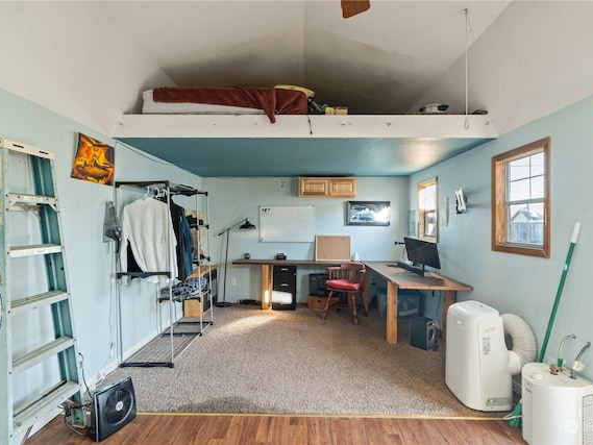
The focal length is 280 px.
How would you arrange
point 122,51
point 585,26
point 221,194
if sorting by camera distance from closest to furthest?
point 585,26, point 122,51, point 221,194

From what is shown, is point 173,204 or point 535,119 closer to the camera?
point 535,119

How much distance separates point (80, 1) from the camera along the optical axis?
6.14 feet

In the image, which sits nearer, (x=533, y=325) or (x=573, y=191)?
(x=573, y=191)

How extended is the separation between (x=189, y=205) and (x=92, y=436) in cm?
308

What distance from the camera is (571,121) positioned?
173cm

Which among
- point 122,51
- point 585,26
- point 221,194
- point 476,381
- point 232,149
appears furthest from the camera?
point 221,194

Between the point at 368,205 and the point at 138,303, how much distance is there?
3526mm

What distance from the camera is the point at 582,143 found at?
1663 millimetres

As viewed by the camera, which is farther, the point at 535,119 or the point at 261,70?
the point at 261,70

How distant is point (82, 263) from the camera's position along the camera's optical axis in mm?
2310

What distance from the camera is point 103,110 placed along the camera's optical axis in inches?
94.2

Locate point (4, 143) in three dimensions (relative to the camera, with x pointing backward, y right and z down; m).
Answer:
(-1.56, -1.54, -0.42)

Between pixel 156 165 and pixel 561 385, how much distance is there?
396cm

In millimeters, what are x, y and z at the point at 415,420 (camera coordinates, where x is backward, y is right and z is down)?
(-1920, 820, 1363)

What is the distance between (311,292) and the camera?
4.65m

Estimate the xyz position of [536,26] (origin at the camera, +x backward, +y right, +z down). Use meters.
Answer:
(-1.73, 1.52, -1.24)

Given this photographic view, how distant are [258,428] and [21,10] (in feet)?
9.18

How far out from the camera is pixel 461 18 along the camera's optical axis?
2.06 m

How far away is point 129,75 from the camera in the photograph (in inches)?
99.0

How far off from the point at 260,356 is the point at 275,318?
1.22m

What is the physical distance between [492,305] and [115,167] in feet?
12.0

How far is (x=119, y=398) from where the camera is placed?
6.31 feet
